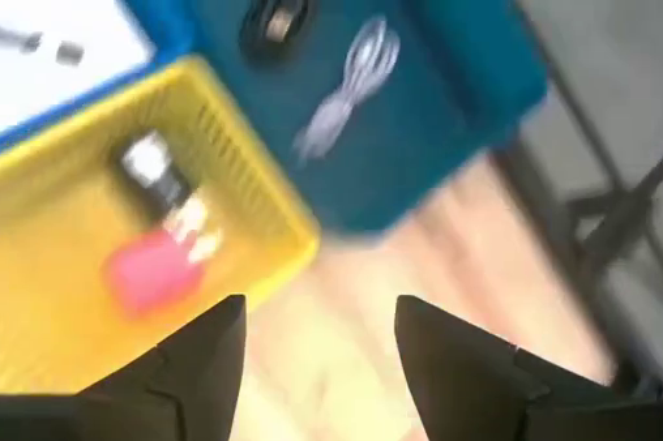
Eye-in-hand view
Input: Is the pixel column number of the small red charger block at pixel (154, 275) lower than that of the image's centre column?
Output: yes
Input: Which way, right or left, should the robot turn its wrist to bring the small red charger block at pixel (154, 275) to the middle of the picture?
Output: left
